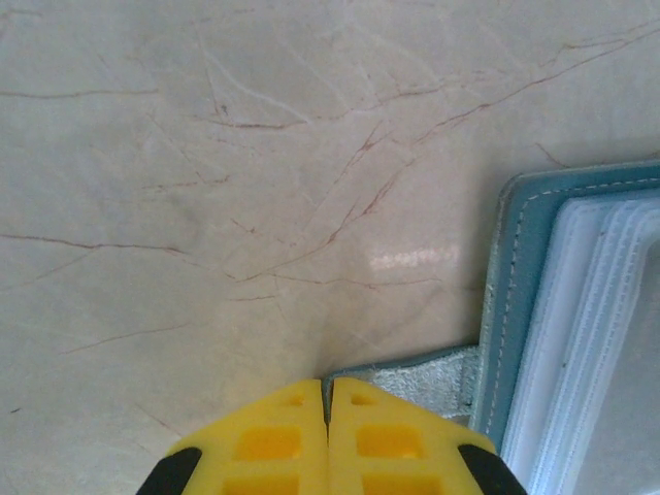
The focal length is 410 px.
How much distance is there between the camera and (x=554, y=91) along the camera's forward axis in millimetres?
74

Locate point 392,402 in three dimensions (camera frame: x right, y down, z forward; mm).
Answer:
(13, 30, 77)

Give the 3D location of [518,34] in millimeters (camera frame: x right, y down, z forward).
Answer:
(33, -37, 69)

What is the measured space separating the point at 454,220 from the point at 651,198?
0.037 metres

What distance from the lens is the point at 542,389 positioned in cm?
9.5

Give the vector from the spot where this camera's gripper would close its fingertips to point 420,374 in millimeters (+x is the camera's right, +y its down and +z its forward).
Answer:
(22, -5, 3)

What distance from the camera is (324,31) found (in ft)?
0.206

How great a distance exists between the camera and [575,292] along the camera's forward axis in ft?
0.274

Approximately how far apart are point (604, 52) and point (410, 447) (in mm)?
80

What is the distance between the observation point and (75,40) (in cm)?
5.7

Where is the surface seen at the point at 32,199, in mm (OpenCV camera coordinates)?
(-47, -8, 65)

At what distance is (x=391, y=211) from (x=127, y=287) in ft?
0.168

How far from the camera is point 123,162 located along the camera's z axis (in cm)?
6.5

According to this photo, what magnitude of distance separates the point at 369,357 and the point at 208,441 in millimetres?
40

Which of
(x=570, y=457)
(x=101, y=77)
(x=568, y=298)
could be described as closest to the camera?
(x=101, y=77)

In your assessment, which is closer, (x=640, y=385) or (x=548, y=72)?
(x=548, y=72)

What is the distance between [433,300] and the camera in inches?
3.51

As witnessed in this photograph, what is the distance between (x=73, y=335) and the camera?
0.076 metres

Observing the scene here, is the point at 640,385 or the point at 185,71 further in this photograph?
the point at 640,385

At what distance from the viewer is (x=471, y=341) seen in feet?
0.318

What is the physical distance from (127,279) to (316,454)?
0.147ft

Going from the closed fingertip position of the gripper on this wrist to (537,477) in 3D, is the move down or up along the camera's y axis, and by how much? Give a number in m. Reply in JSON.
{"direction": "down", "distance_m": 0.027}

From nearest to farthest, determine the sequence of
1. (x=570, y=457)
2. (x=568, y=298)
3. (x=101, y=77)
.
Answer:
(x=101, y=77) → (x=568, y=298) → (x=570, y=457)

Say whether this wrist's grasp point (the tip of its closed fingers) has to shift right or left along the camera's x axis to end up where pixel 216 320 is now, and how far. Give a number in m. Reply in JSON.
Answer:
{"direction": "left", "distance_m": 0.022}

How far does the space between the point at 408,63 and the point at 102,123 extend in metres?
0.050

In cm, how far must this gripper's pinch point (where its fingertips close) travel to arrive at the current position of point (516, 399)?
4.6

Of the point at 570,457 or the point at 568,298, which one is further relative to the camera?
the point at 570,457
